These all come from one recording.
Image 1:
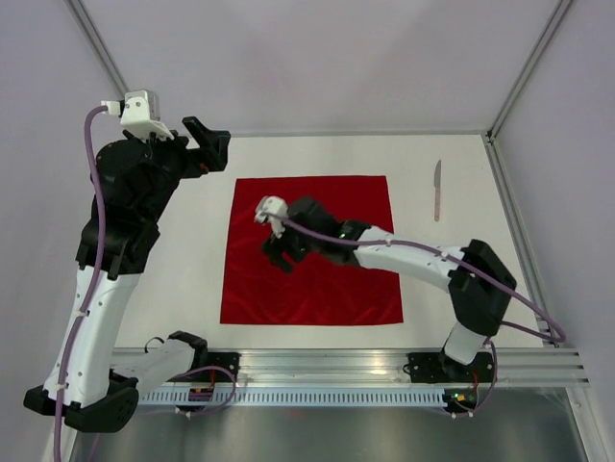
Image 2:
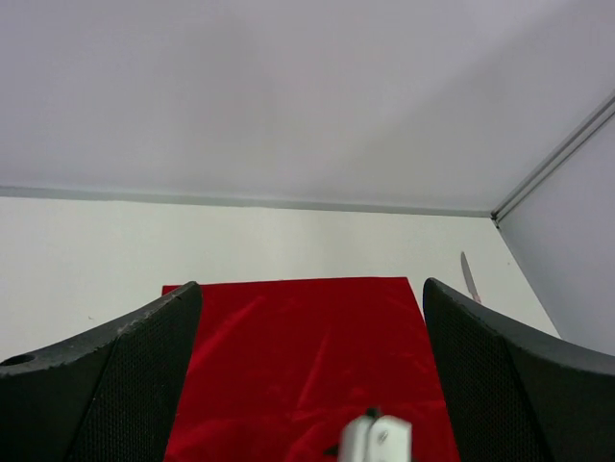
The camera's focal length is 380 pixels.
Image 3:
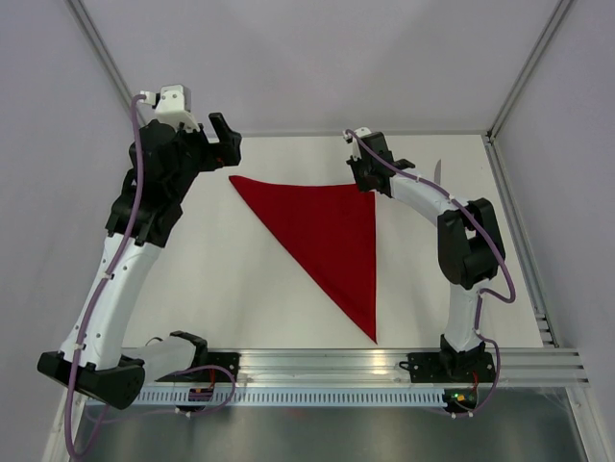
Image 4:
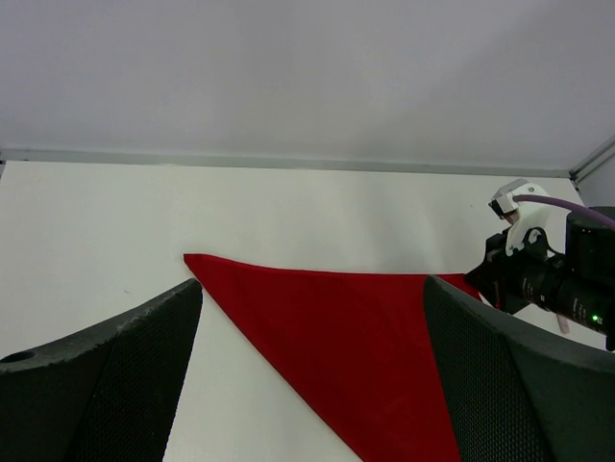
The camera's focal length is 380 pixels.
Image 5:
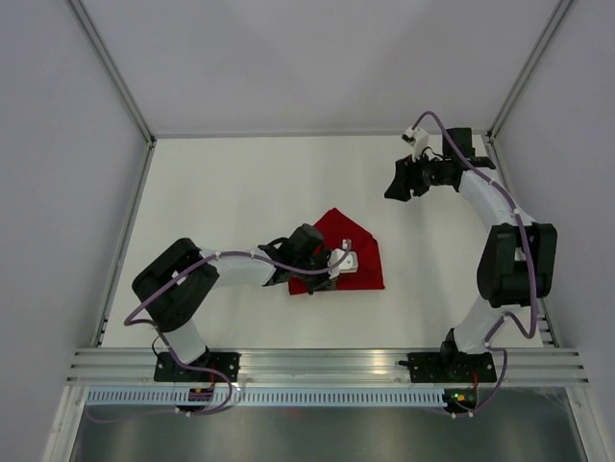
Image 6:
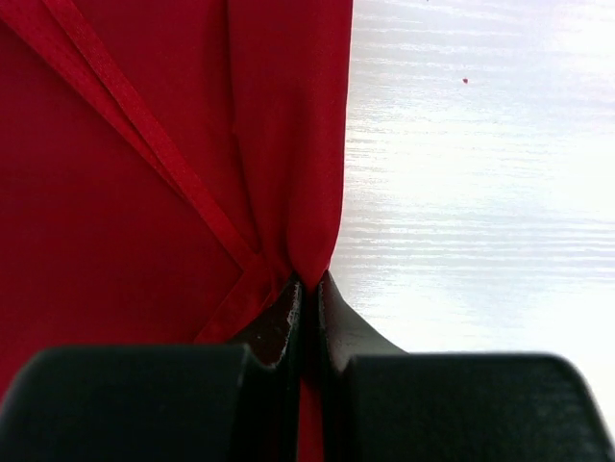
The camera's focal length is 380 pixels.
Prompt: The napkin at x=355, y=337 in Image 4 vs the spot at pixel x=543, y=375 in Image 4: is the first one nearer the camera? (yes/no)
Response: no

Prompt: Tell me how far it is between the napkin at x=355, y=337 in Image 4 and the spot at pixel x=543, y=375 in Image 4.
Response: It's about 506 mm.

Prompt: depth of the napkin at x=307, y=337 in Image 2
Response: 634 mm from the camera.

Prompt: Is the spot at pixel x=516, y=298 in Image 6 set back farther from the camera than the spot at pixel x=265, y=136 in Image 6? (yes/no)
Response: yes

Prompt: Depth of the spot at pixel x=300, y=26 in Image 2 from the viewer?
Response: The camera is 533 mm from the spot at pixel x=300, y=26 in Image 2.

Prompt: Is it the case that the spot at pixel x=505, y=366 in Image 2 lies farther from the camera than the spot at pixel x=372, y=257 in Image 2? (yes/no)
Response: no

